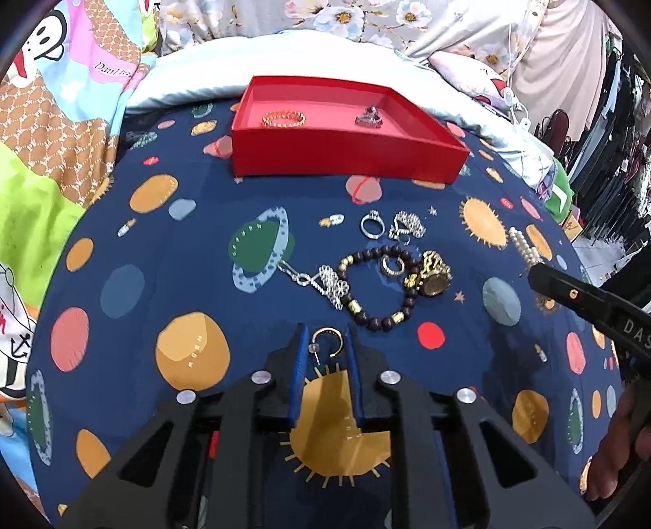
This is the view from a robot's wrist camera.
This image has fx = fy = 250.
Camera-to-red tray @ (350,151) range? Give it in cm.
20.8 centimeters
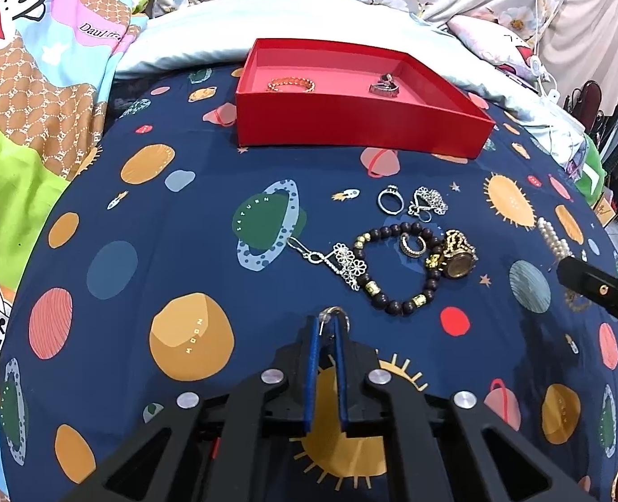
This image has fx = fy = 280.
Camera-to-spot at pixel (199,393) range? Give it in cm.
11.0 centimeters
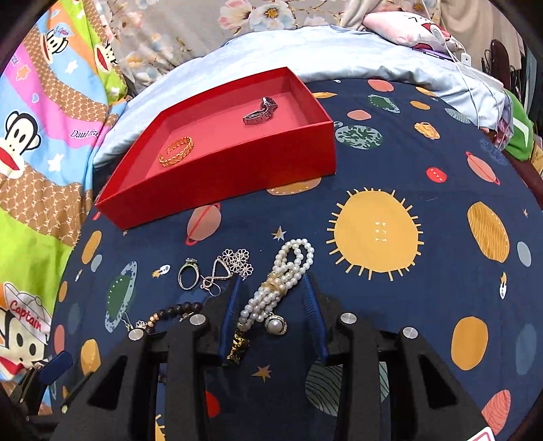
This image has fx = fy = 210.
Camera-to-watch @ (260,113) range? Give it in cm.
25.5 centimeters
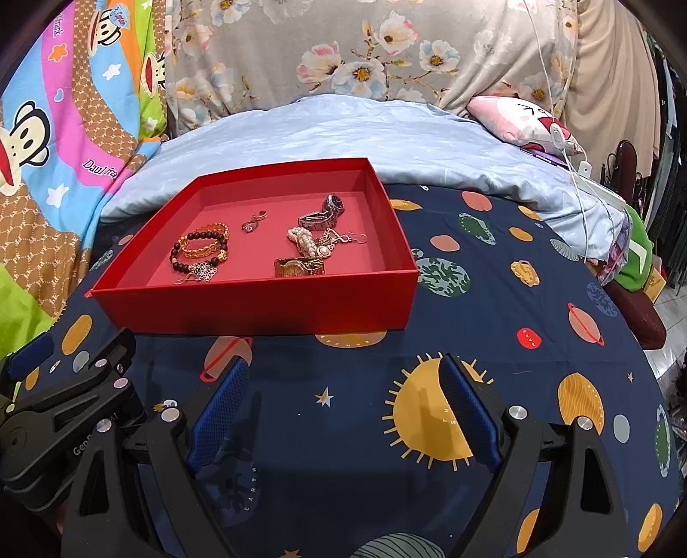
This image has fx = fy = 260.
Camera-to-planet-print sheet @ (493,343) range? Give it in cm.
16.2 centimeters
